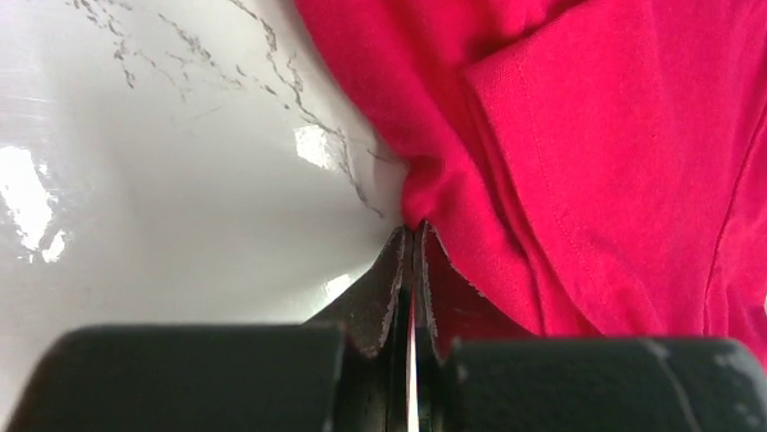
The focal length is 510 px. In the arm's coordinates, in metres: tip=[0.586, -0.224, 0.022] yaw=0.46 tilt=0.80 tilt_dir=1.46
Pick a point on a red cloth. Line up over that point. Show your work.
Red cloth: at (586, 67)
Going straight down, the gripper lands at: (412, 234)
Offset right in the image ≈ 0.059 m
Offset up in the image ≈ 0.048 m
Image right, in the arm's axes = (cos(yaw), sin(yaw)) = (cos(0.46), sin(0.46)) = (0.896, 0.444)
Image up, in the arm's axes = (-sin(yaw), cos(yaw)) = (-0.444, 0.896)
Move = offset right × image right + offset up × image up = 0.059 × (0.896, 0.444) + 0.048 × (-0.444, 0.896) = (0.032, 0.069) m
Goal = tip + move = (0.586, -0.224) + (0.032, 0.069) = (0.618, -0.155) m
Distance to move = √(0.032² + 0.069²) = 0.076 m
Lined up before the move (within 0.02 m)? 0.076 ≥ 0.02, so no
